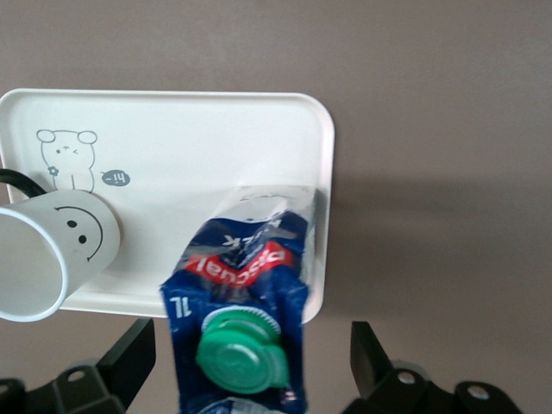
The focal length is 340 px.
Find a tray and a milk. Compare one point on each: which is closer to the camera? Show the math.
Tray: at (258, 128), depth: about 29.3 cm
Milk: at (246, 298), depth: about 13.3 cm
Comparison: 13.3 < 29.3
Answer: milk
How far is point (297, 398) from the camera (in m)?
0.130
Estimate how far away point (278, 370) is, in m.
0.123
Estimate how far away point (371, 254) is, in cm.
31.5
